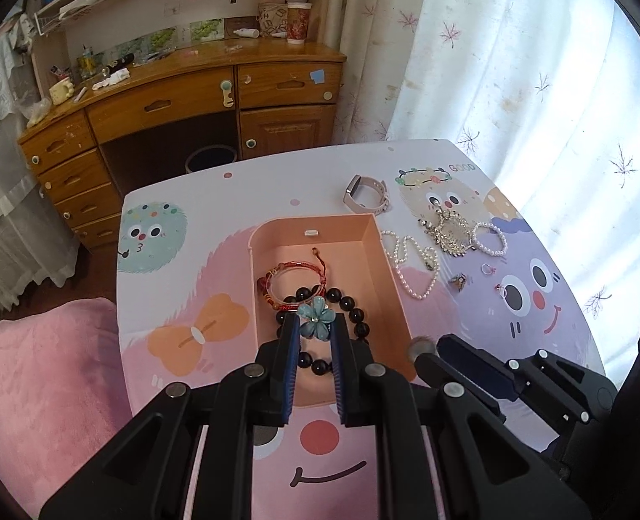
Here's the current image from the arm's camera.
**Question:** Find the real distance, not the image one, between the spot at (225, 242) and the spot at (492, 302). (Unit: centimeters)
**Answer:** 35.0

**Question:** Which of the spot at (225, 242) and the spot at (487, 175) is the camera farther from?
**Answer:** spot at (487, 175)

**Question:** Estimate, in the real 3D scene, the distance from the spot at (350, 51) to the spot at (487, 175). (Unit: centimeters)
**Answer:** 57.1

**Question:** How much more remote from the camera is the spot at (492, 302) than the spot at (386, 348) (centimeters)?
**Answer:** 4.7

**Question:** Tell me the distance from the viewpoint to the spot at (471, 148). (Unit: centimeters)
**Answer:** 47.0

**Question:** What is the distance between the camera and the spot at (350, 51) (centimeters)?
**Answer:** 62.7

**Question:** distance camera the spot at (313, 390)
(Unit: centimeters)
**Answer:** 21.4

